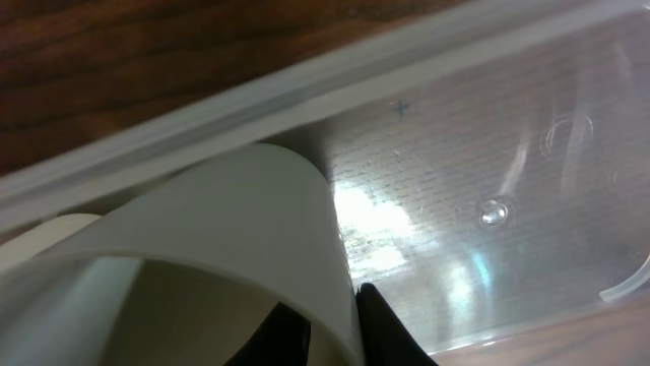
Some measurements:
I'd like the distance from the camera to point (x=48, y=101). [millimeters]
I'd estimate 122 mm.

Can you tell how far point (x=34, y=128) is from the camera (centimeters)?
Approximately 12.6 cm.

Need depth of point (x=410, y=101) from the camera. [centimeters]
Approximately 12.4 cm.

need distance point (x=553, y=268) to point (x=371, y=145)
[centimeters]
About 11.4 cm apart.

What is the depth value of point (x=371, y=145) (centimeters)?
Around 13.1 cm.

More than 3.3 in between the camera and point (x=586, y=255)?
Yes.

